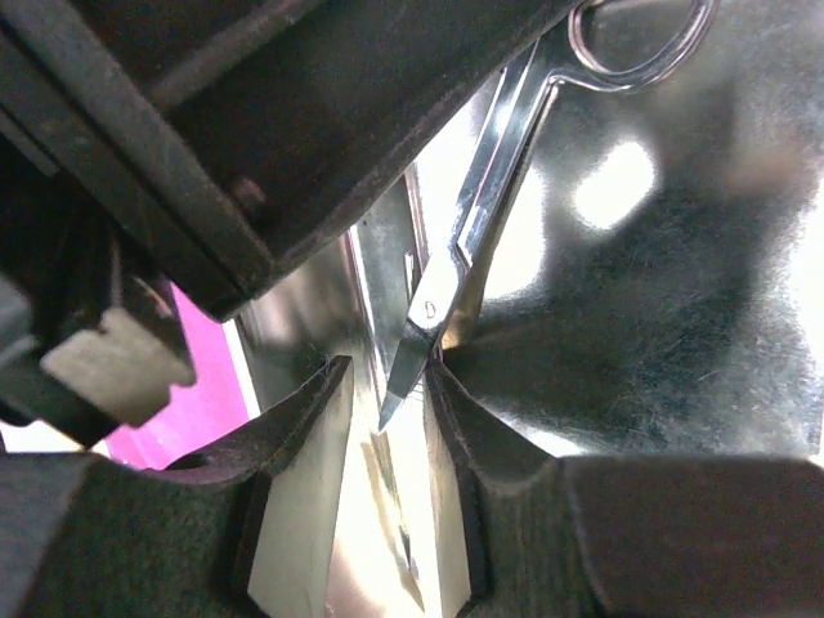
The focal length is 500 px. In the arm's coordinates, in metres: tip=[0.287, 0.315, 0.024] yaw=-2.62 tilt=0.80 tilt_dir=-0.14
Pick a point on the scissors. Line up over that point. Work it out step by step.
Scissors: pixel (559, 58)
Going straight down, the gripper lands at: (396, 366)
Gap right in the image ≈ 0.041 m
Gap up in the image ≈ 0.083 m
Image right, in the arm's axes = (cos(yaw), sin(yaw)) = (cos(-2.62), sin(-2.62)) = (-0.867, -0.498)
Image up, in the arm's axes = (-sin(yaw), cos(yaw)) = (0.498, -0.867)
Move = gap right · image right + gap up · image up = 0.041 · (-0.867, -0.498) + 0.083 · (0.498, -0.867) = (0.006, -0.092) m
Target = tip + move = (0.287, 0.315) + (0.006, -0.092) = (0.293, 0.223) m
Length of the move = √(0.006² + (-0.092)²) = 0.092 m
Lined up to begin with (within 0.02 m)? 0.092 ≥ 0.02, so no
